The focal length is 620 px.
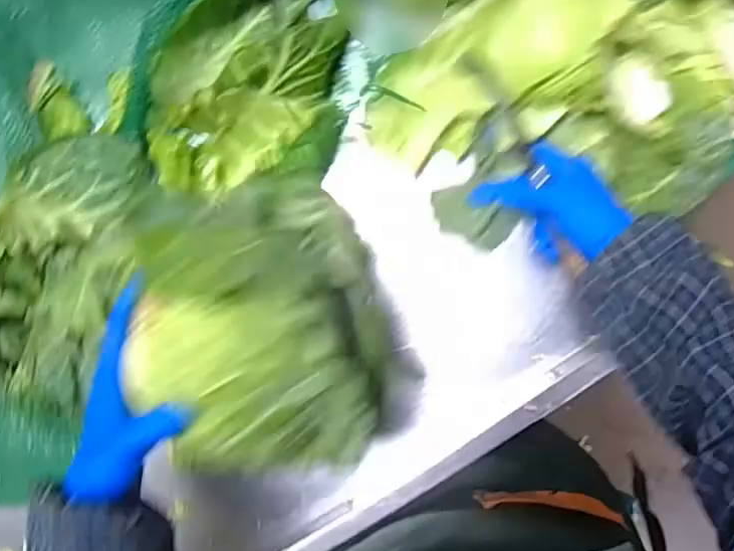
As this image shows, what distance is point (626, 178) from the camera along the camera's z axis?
1.621 ft

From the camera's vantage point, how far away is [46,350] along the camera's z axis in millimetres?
493

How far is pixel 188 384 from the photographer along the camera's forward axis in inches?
13.78

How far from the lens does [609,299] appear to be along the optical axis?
15.84 inches

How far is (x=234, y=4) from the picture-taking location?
50.9cm

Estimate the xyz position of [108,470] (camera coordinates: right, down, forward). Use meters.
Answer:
(-0.174, 0.123, 0.369)

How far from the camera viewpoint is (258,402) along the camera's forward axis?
36.4 cm

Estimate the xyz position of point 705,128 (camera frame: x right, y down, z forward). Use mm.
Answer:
(286, -133, 465)

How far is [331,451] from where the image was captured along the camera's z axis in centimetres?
41.8

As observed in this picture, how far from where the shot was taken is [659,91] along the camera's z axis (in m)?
0.483

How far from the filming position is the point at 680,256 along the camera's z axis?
15.33 inches

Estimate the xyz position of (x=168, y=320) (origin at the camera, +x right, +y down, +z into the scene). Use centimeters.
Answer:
(-12.1, 2.5, 36.0)
